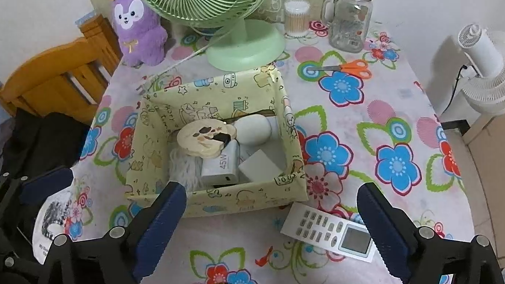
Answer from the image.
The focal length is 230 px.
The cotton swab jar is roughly 53 mm across.
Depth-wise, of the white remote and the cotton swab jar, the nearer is the white remote.
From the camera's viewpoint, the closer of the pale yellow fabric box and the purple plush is the pale yellow fabric box.
